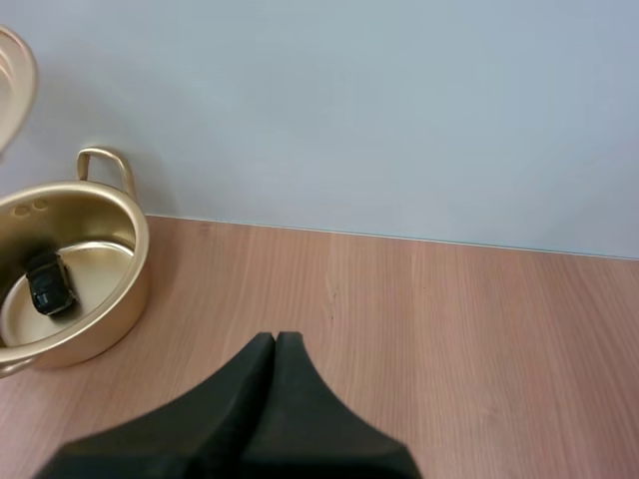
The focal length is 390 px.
[request] Estimate the distance between the camera and point (621, 425). (Unit: millimetres)
[reply] 298
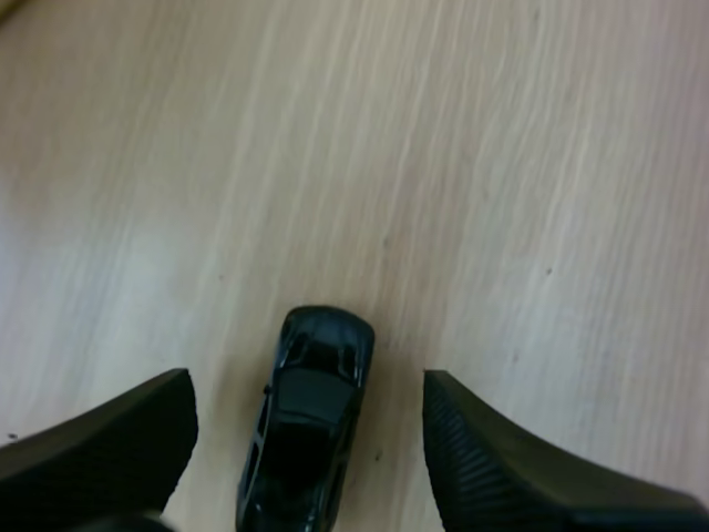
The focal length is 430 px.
[request] Estimate the distance between the camera and the car at (305, 426). (Unit: millimetres)
[reply] 111
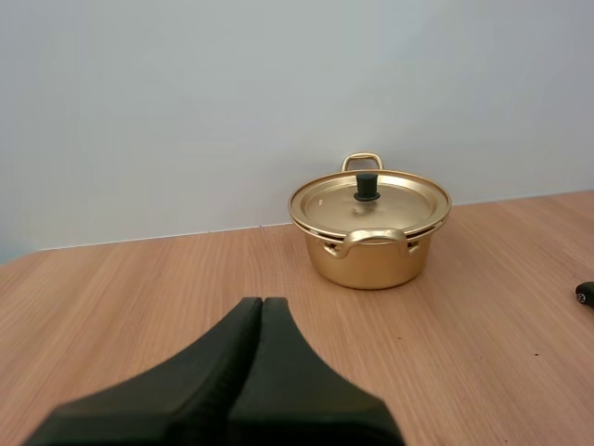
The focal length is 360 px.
[request] Estimate the distance between the camera and the knob at (367, 185). (Unit: millimetres)
[reply] 374
